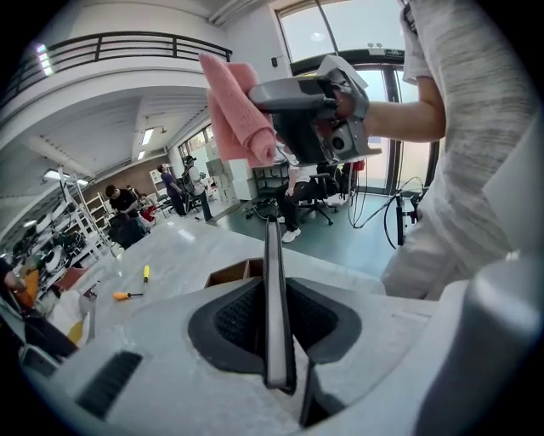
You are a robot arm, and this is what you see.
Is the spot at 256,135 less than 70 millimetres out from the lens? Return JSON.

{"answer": false}

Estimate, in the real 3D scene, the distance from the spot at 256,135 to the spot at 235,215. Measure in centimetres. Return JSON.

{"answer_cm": 253.9}

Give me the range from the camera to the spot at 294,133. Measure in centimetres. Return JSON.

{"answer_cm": 14.8}

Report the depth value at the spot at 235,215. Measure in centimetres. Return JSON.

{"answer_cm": 252.8}

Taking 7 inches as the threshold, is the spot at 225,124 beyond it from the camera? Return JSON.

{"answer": false}

